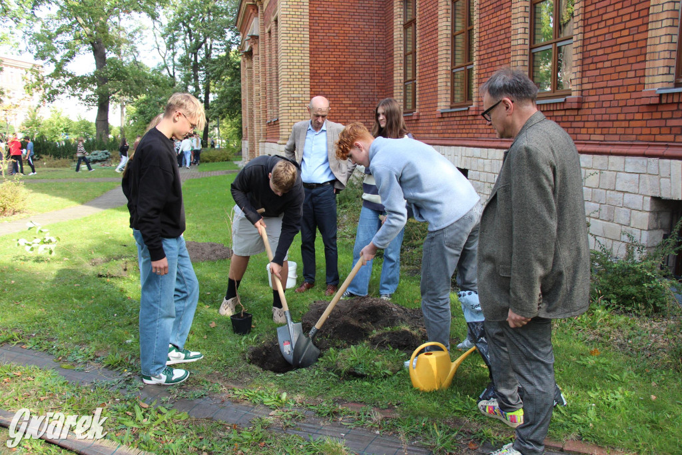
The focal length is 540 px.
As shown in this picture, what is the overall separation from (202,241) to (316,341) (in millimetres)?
5137

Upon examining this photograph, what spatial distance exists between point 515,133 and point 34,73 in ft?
148

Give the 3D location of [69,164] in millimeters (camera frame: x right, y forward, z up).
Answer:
(-17701, 34969, 4105)

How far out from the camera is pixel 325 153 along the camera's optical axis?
21.3 ft

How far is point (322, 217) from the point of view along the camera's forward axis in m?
6.43

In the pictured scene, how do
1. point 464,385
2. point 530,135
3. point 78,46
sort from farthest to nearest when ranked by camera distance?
point 78,46 > point 464,385 > point 530,135

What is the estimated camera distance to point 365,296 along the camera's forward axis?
559 centimetres

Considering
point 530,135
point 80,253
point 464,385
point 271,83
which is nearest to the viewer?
point 530,135

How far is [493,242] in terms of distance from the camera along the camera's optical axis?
2.75m

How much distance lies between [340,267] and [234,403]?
12.1 ft

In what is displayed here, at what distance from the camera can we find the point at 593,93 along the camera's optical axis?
659 centimetres

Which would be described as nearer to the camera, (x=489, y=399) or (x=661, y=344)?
(x=489, y=399)

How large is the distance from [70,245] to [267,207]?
17.5 feet

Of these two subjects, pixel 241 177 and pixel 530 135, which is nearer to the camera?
pixel 530 135

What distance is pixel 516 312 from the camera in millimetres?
2576

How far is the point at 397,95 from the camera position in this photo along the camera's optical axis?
44.0ft

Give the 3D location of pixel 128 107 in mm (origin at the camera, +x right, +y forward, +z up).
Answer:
(-28823, 72625, 16193)

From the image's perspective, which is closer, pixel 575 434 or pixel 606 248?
pixel 575 434

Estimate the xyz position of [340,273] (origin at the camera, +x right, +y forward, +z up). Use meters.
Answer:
(-0.01, 7.09, -0.60)

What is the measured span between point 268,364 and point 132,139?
60.8 meters

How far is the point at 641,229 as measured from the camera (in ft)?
18.6

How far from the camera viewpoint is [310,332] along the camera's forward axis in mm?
4473

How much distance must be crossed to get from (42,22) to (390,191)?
45211 mm
